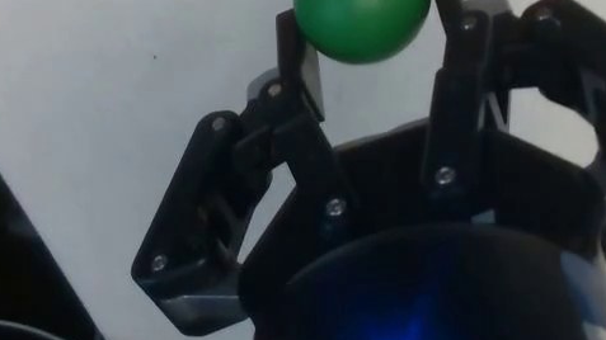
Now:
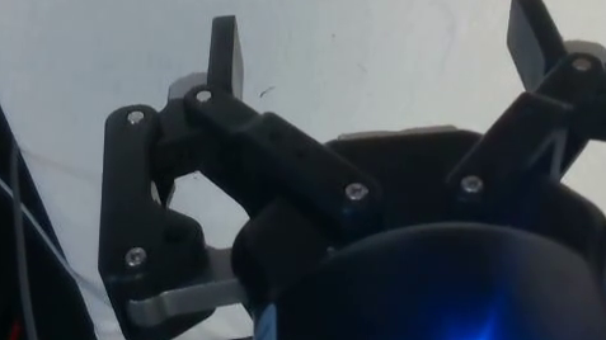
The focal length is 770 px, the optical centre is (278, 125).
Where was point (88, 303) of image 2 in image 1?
out of view
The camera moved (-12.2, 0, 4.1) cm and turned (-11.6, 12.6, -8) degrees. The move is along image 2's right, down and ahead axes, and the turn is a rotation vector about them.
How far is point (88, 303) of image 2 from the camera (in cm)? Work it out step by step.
Same point in image 1: out of view, so can't triangulate
Depth by eye ~ 86.8 cm
